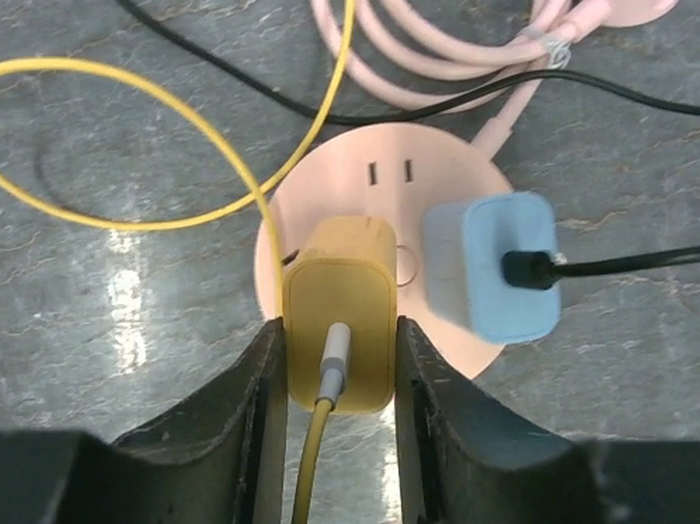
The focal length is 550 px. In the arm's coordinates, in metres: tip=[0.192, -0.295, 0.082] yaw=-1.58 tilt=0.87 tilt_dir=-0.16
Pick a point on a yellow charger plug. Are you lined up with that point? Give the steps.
Yellow charger plug: at (340, 308)
Going straight down, the gripper lands at: (344, 337)
Gap right in the image ≈ -0.003 m
Gap up in the image ≈ 0.010 m
Image right, in the arm's axes = (cos(yaw), sin(yaw)) = (cos(-1.58), sin(-1.58)) = (-0.009, -1.000)
Image up, in the arm's axes = (-sin(yaw), cos(yaw)) = (1.000, -0.009)
Move = gap right × image right + gap up × image up = -0.003 × (-0.009, -1.000) + 0.010 × (1.000, -0.009) = (0.010, 0.003) m
New position = tip + move = (0.192, -0.295) + (0.010, 0.003) = (0.202, -0.292) m
Distance to move = √(0.010² + 0.003²) = 0.010 m
Lined up (within 0.02 m)? 0.010 < 0.02, so yes
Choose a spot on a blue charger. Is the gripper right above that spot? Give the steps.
Blue charger: at (490, 264)
Going straight down, the gripper lands at: (344, 337)
Gap right in the image ≈ 0.042 m
Gap up in the image ≈ 0.019 m
Image right, in the arm's axes = (cos(yaw), sin(yaw)) = (cos(-1.58), sin(-1.58)) = (-0.009, -1.000)
Image up, in the arm's axes = (-sin(yaw), cos(yaw)) = (1.000, -0.009)
Move = gap right × image right + gap up × image up = 0.042 × (-0.009, -1.000) + 0.019 × (1.000, -0.009) = (0.019, -0.042) m
New position = tip + move = (0.192, -0.295) + (0.019, -0.042) = (0.211, -0.337) m
Distance to move = √(0.019² + (-0.042)²) = 0.046 m
Lined up (within 0.02 m)? 0.046 ≥ 0.02, so no
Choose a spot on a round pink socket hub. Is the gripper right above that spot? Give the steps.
Round pink socket hub: at (385, 168)
Going straight down, the gripper lands at: (344, 337)
Gap right in the image ≈ 0.022 m
Gap up in the image ≈ 0.052 m
Image right, in the arm's axes = (cos(yaw), sin(yaw)) = (cos(-1.58), sin(-1.58)) = (-0.009, -1.000)
Image up, in the arm's axes = (-sin(yaw), cos(yaw)) = (1.000, -0.009)
Move = gap right × image right + gap up × image up = 0.022 × (-0.009, -1.000) + 0.052 × (1.000, -0.009) = (0.052, -0.022) m
New position = tip + move = (0.192, -0.295) + (0.052, -0.022) = (0.244, -0.317) m
Distance to move = √(0.052² + (-0.022)²) = 0.056 m
Lined up (within 0.02 m)? 0.056 ≥ 0.02, so no
